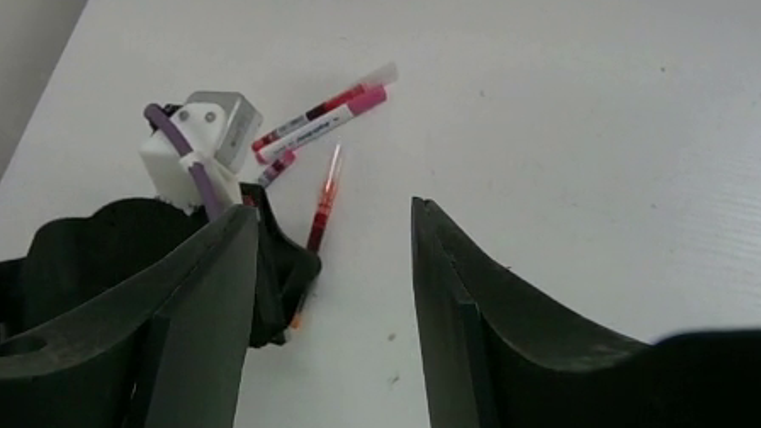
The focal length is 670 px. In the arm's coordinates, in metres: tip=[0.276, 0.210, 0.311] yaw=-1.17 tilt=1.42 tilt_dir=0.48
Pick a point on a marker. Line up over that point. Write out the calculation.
Marker: at (374, 97)
Where the gripper would land: (610, 390)
Gap right in the image ≈ -0.132 m
Gap up in the image ≈ 0.224 m
Image right, in the arm's axes = (cos(yaw), sin(yaw)) = (cos(-1.17), sin(-1.17)) = (0.390, -0.921)
Image up, in the arm's axes = (-sin(yaw), cos(yaw)) = (0.921, 0.390)
Move = gap right × image right + gap up × image up = -0.132 × (0.390, -0.921) + 0.224 × (0.921, 0.390) = (0.155, 0.209) m
Target = tip + move = (0.276, 0.210) + (0.155, 0.209) = (0.431, 0.419) m
Length of the move = √(0.155² + 0.209²) = 0.260 m
Lined up before the move (within 0.02 m)? 0.260 ≥ 0.02, so no
